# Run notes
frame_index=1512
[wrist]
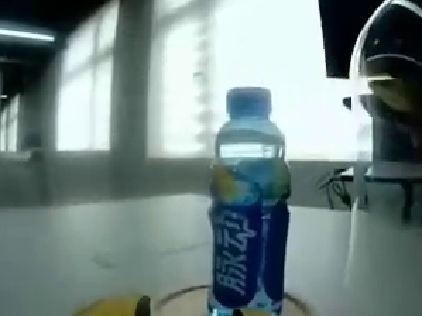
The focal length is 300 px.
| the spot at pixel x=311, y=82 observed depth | 152cm |
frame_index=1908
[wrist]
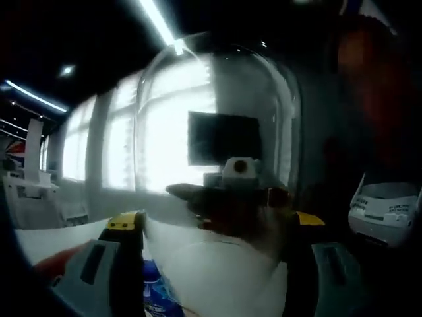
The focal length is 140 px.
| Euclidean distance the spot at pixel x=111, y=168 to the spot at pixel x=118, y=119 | 78cm |
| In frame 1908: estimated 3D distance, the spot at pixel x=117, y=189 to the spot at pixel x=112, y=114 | 124cm |
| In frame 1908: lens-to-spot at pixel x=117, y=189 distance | 156cm |
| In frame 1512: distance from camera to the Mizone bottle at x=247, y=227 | 23cm |
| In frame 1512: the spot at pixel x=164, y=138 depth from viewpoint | 231cm |
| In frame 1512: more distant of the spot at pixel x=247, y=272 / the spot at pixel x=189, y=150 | the spot at pixel x=189, y=150 |
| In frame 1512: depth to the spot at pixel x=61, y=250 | 48cm |
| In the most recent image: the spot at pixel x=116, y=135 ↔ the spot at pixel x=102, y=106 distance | 92cm |
